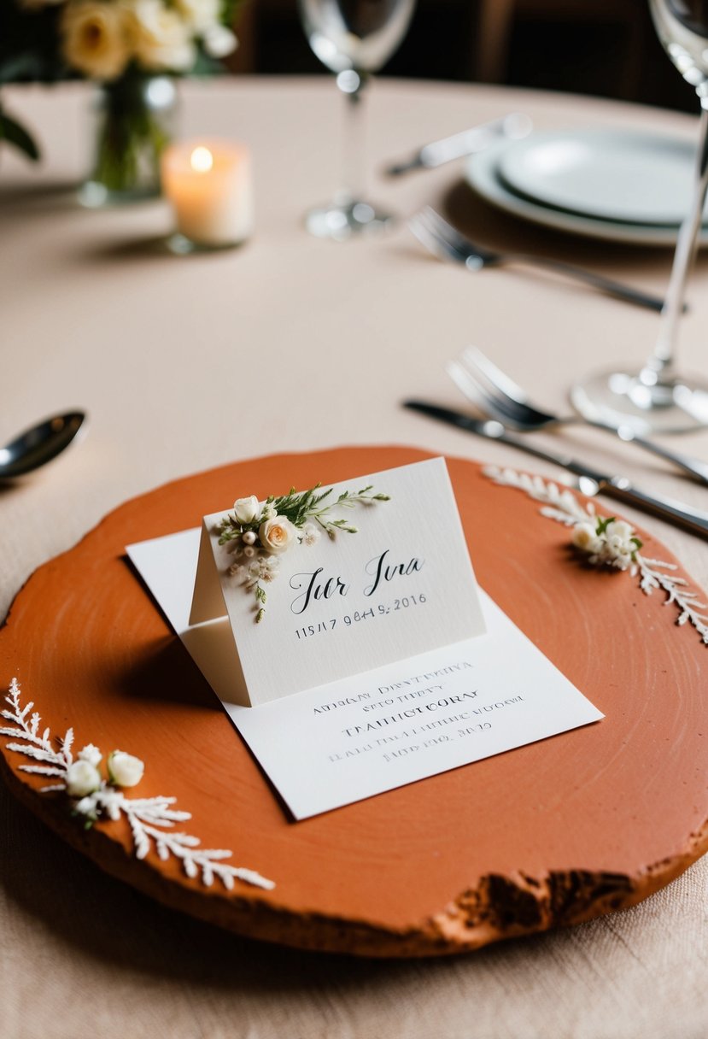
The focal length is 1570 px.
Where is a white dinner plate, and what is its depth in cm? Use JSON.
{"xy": [605, 174], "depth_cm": 123.4}
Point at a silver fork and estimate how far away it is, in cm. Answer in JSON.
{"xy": [489, 258], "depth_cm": 115.0}
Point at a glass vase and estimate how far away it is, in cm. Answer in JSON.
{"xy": [130, 138], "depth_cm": 120.9}
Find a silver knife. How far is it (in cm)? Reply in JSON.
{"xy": [463, 143], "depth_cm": 134.5}
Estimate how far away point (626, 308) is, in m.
1.11
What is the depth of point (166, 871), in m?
0.70
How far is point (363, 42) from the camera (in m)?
1.14
